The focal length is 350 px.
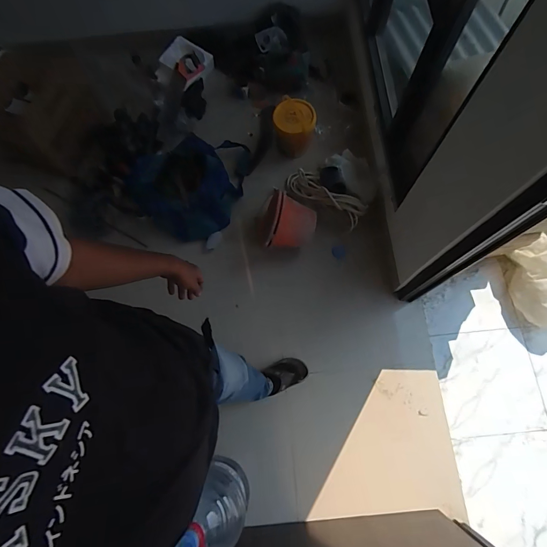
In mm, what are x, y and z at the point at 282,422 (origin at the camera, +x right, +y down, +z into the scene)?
(36, 603, 1422)

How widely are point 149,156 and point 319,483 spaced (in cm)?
150.1

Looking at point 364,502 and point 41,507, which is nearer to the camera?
point 41,507

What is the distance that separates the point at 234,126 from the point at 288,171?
0.36 meters

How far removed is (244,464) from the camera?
1.37 m

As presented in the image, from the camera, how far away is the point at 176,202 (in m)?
1.54

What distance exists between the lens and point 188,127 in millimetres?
1731

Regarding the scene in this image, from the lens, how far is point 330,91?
1.67 metres

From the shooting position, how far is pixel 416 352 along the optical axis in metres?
1.40

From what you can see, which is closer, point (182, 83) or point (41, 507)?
point (41, 507)

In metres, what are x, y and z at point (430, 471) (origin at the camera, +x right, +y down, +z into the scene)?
(0.568, 0.715, 1.269)

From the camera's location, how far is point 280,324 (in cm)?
150.9

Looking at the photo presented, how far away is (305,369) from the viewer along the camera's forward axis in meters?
1.38

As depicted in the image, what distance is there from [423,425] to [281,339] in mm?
632

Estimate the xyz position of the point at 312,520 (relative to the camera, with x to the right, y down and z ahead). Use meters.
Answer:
(0.137, 0.860, 1.218)

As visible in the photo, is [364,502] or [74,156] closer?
[364,502]

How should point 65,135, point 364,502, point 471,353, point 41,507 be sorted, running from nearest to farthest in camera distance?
point 41,507
point 364,502
point 471,353
point 65,135

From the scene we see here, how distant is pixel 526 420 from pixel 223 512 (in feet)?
3.84

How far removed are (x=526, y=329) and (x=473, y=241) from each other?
80.8 centimetres

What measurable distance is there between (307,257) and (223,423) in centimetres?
78.0

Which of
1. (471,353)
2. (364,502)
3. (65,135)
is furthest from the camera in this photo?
(65,135)

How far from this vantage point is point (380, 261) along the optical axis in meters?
1.47

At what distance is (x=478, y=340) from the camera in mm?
1449
